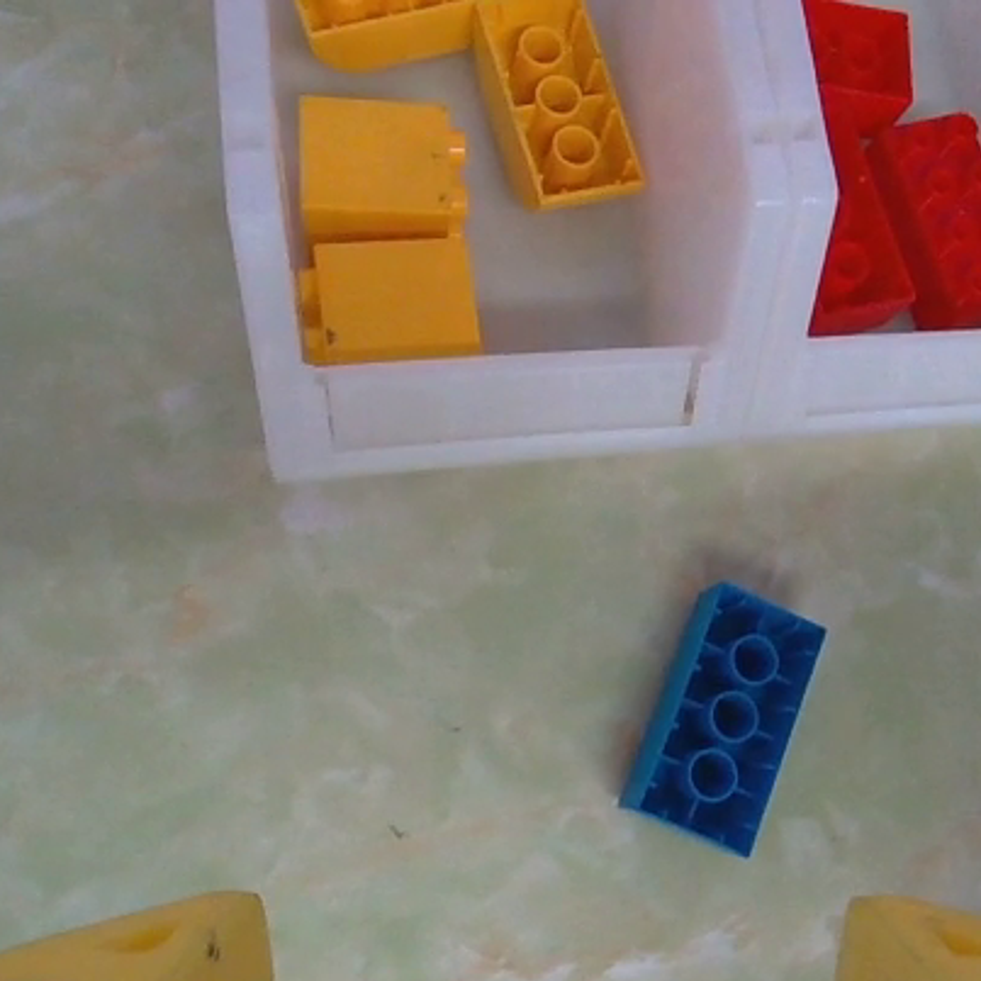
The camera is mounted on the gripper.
<question>To centre the red lego seen at (972,268) in a zoomed-in view, which direction should the view window pan, right or left?</question>
<answer>Right.</answer>
<question>Seen from behind a backlit sign showing this photo, does the red lego seen at (972,268) appear to the left or right of the blue lego seen at (707,765)?</question>
<answer>Left.</answer>
<question>If y counts upward from the bottom of the image, does max(y of the blue lego seen at (707,765), y of the red lego seen at (972,268)) equal the y of the blue lego seen at (707,765)?</question>
<answer>No.</answer>
